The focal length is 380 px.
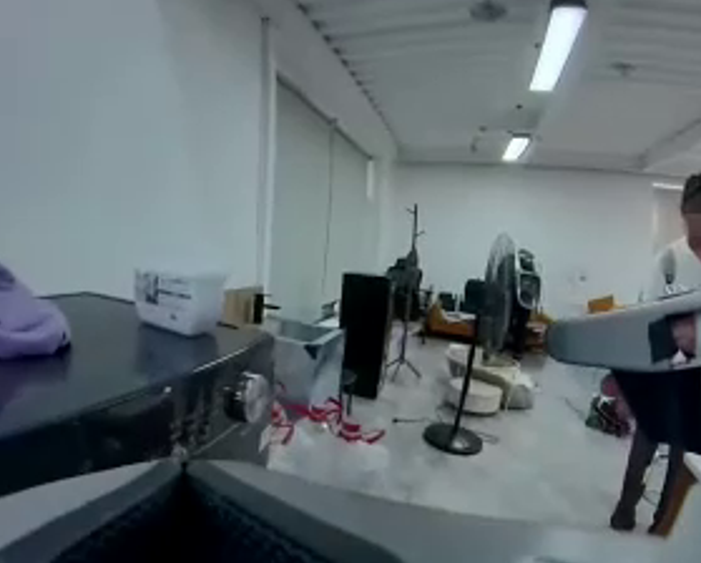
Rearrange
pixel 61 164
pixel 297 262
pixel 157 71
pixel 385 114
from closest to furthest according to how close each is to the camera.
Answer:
pixel 61 164 < pixel 157 71 < pixel 297 262 < pixel 385 114

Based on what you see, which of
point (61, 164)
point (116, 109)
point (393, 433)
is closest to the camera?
point (61, 164)

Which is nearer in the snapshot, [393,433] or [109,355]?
[109,355]

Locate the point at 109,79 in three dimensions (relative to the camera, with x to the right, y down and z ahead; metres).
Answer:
(-0.778, -0.740, 1.044)

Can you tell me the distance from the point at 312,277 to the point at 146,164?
98.15 inches

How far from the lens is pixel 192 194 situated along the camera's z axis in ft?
5.160

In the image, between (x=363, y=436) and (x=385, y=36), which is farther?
(x=385, y=36)

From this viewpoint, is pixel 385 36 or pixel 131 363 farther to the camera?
pixel 385 36

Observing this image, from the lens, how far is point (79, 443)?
0.227 metres

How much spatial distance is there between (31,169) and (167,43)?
0.865m

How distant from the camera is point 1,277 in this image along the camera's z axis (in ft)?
0.998

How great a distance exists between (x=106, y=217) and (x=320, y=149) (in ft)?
8.900

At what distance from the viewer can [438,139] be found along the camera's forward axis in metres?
5.261

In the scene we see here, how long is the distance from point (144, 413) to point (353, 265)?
15.641ft

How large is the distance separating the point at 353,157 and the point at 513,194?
2.392 meters

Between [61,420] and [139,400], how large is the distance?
8.1 cm

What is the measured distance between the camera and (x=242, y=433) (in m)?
0.468

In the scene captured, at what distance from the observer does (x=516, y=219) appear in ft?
18.180

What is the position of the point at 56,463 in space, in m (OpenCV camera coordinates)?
(-0.205, 0.144, 0.207)

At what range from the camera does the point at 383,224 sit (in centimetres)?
561.7

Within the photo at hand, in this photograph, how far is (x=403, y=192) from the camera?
5742mm

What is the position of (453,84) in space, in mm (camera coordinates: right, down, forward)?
(1075, -1818, 3621)

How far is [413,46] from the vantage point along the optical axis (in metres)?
2.952
